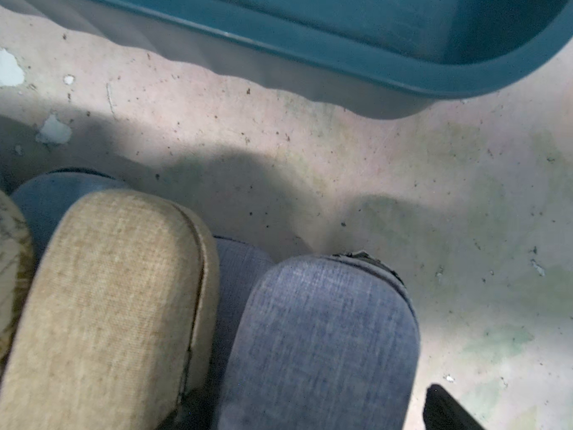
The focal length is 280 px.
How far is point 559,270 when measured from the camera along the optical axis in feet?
0.492

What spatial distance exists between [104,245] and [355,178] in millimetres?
115

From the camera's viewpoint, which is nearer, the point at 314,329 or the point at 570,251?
the point at 314,329

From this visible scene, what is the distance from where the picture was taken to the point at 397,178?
0.496ft

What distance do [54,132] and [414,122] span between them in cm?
18.5

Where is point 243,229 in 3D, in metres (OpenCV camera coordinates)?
(-0.022, 0.007, 0.151)

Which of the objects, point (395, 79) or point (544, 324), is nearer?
point (395, 79)

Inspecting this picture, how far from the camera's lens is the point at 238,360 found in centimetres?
8.0

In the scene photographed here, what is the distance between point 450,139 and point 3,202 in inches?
7.71

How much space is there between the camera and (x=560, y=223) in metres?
0.151

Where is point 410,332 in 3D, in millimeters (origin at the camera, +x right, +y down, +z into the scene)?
(36, 31, 77)

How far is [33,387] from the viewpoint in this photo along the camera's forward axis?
0.273ft

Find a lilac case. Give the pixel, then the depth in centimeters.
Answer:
(321, 325), 7.8 centimeters

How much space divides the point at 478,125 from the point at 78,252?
0.615ft

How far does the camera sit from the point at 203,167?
5.97 inches

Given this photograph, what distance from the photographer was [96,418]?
0.080m

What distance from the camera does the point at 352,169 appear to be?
0.151 metres

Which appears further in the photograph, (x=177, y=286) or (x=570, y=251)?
(x=570, y=251)
